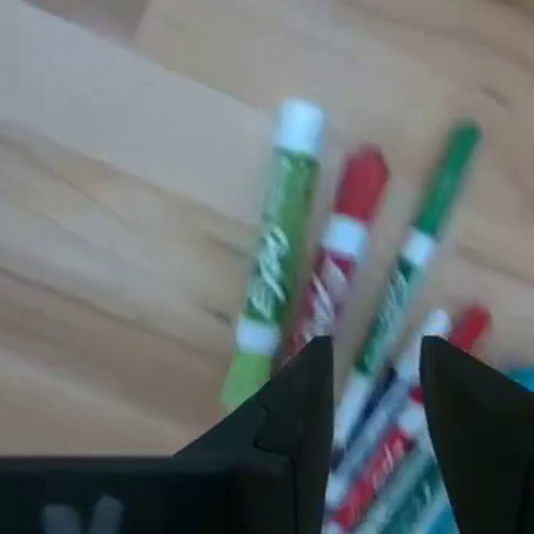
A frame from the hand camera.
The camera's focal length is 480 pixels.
- How far are the gripper fingertips from the light green marker at 297,140 (centimetres)? Answer in a sentence.
- I'd put it at 9.5 centimeters.
